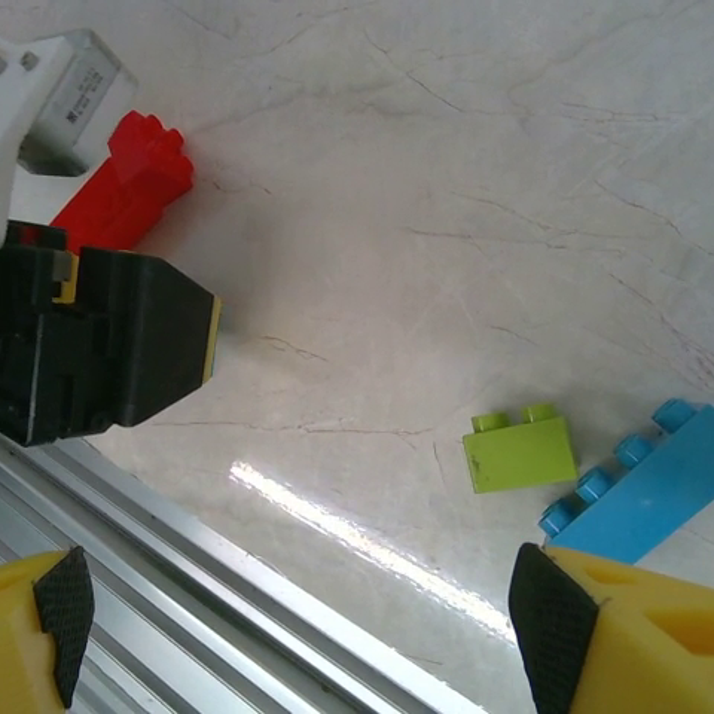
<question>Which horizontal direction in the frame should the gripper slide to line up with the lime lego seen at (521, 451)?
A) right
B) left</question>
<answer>A)</answer>
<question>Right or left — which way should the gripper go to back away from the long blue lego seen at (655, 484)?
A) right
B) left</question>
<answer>B)</answer>
